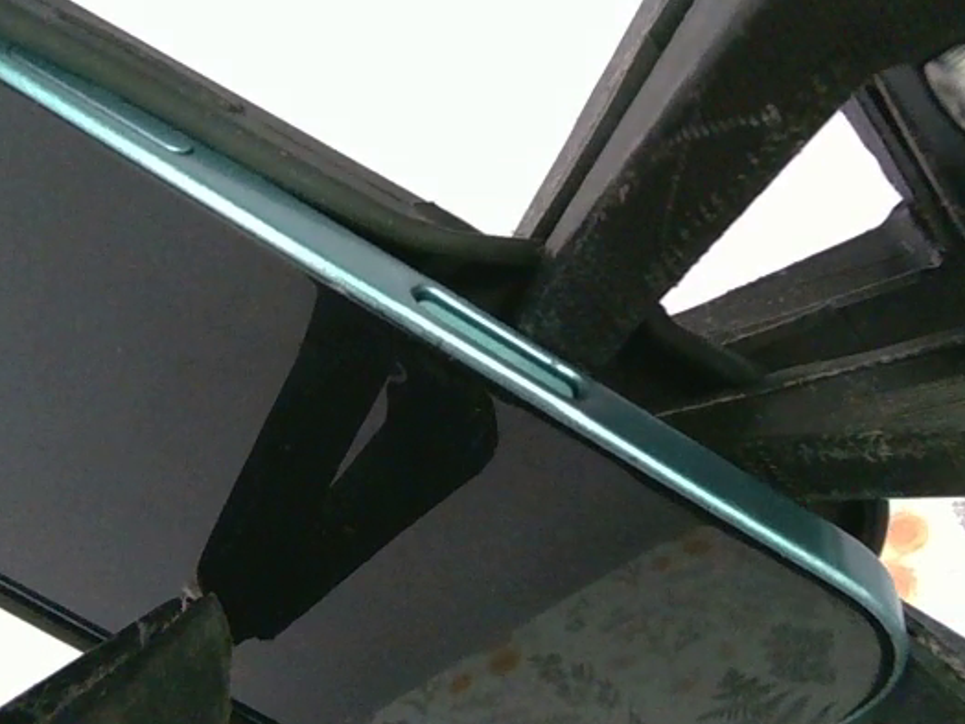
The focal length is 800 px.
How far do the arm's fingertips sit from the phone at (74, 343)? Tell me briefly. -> I estimate 0.060 m.
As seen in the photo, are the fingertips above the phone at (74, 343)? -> No.
